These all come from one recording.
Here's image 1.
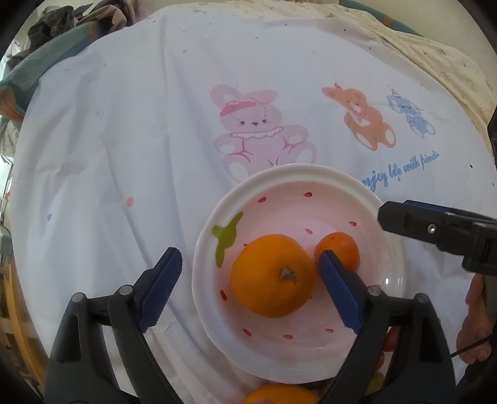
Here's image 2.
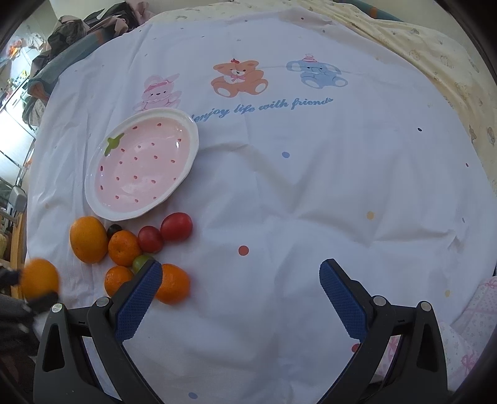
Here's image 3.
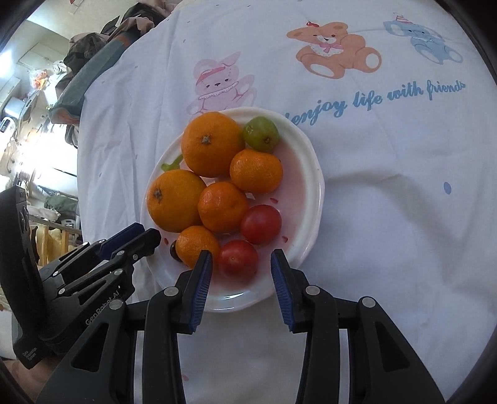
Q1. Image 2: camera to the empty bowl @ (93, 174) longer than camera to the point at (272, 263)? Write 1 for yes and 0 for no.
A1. 1

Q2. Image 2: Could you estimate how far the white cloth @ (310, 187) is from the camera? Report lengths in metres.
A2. about 0.216 m

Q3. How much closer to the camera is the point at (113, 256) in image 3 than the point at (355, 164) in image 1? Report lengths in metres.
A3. 0.071 m

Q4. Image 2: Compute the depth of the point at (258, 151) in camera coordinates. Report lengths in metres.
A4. about 0.238 m

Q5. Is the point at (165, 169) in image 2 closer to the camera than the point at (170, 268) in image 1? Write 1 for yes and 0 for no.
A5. 0

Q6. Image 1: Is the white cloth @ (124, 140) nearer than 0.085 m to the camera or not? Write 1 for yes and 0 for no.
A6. 0

